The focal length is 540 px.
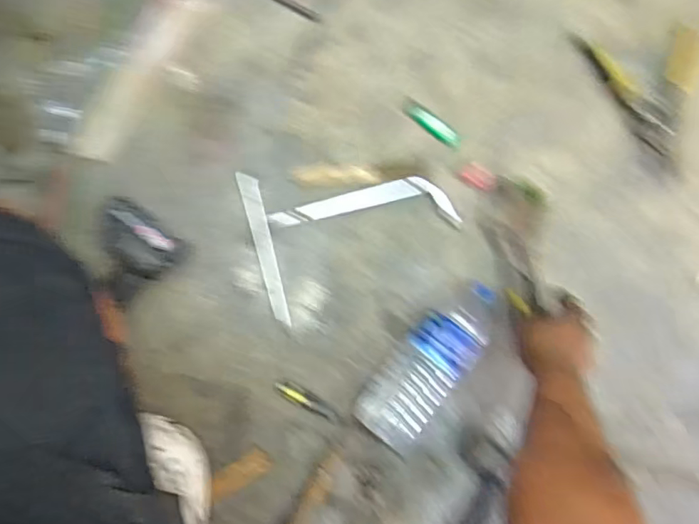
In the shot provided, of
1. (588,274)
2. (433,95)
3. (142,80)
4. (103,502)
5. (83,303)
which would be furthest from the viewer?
(588,274)

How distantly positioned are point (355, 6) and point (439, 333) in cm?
48.8

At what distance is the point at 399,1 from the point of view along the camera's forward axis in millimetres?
797

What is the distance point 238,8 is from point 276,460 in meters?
0.651

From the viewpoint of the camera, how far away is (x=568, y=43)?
83.1 cm

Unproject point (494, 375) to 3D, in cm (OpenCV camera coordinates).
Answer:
(20.3, 16.2, 79.6)

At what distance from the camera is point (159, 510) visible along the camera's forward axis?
411mm

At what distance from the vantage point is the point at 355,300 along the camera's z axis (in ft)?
2.593

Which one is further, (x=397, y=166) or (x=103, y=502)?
(x=397, y=166)

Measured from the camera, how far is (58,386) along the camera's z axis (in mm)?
416

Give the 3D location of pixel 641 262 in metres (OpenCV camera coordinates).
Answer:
(0.438, 0.000, 0.871)

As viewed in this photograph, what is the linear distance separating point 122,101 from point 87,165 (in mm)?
104

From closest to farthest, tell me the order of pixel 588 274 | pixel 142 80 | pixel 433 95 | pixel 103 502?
1. pixel 103 502
2. pixel 142 80
3. pixel 433 95
4. pixel 588 274

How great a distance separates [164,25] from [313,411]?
0.590 meters

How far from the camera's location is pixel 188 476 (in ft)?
2.284

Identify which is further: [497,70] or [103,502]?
[497,70]

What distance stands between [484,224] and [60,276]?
23.07 inches

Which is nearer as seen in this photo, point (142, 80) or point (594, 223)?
point (142, 80)

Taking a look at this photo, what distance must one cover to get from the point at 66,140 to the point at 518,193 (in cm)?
65.3

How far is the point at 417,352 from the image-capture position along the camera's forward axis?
2.475 feet

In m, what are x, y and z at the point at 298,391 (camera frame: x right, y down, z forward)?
(-0.075, 0.184, 0.762)

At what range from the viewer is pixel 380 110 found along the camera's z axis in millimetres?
798

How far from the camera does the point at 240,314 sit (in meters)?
0.758
